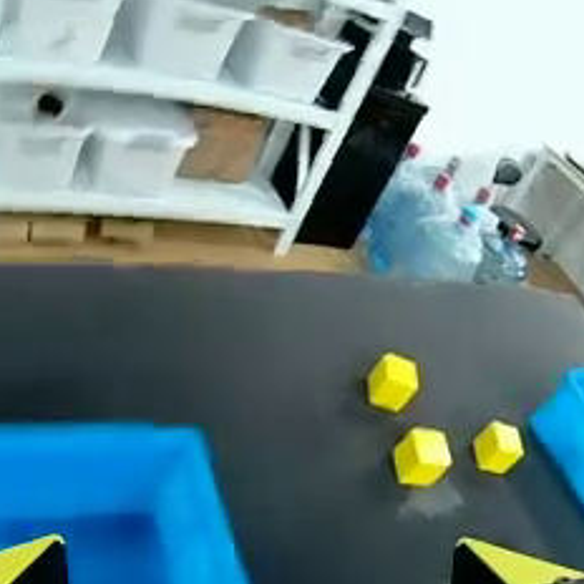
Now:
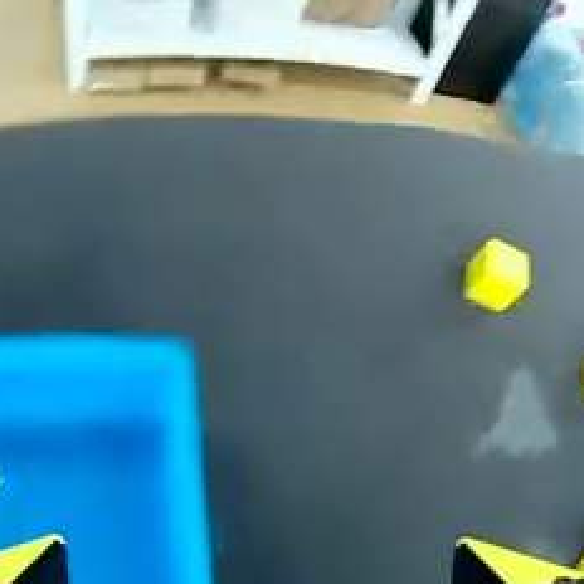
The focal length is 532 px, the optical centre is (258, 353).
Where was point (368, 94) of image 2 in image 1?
[235, 247]
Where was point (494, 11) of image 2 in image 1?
[351, 160]
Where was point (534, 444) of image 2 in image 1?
[445, 506]
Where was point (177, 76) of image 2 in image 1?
[59, 232]
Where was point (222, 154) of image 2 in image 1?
[159, 294]
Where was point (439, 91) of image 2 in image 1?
[299, 241]
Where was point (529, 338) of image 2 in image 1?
[425, 427]
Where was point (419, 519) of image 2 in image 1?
[366, 571]
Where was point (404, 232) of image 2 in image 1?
[311, 354]
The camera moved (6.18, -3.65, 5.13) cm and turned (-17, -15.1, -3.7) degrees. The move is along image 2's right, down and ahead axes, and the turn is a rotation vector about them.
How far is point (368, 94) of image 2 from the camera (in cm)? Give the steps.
Match in image 1: (235, 247)
Lens distortion: too large to triangulate
Depth ≈ 158.1 cm
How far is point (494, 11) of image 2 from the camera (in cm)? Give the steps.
Match in image 1: (351, 160)
Lens distortion: too large to triangulate
Depth ≈ 130.5 cm
